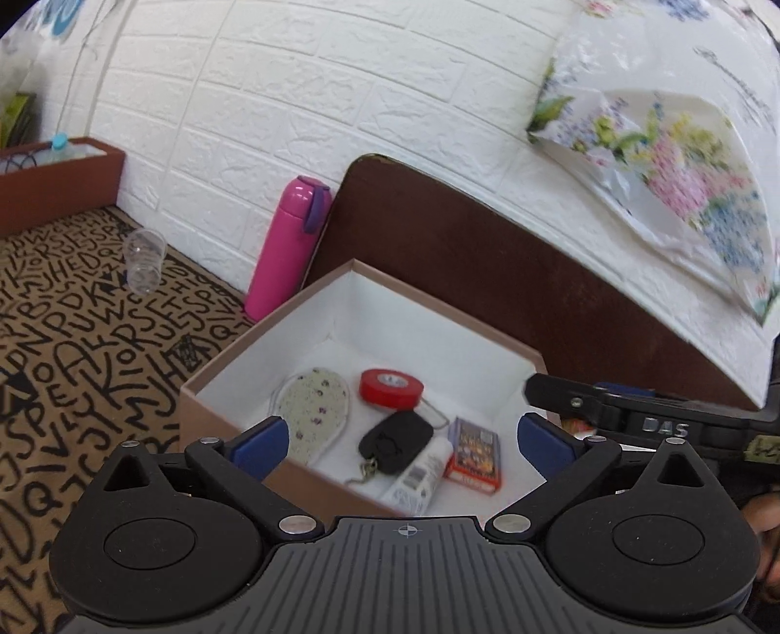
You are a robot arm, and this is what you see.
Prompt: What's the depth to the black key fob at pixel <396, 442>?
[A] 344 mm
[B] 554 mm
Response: A

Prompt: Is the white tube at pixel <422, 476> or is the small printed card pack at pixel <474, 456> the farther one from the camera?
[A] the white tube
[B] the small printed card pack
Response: B

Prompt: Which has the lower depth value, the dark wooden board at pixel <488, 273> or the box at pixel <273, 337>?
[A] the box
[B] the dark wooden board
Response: A

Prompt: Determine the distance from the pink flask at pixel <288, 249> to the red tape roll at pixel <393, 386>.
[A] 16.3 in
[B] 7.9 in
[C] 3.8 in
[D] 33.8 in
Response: B

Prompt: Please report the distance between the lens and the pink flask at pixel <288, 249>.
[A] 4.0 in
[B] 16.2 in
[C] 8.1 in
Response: B

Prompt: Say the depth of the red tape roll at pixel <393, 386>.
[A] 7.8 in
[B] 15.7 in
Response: B

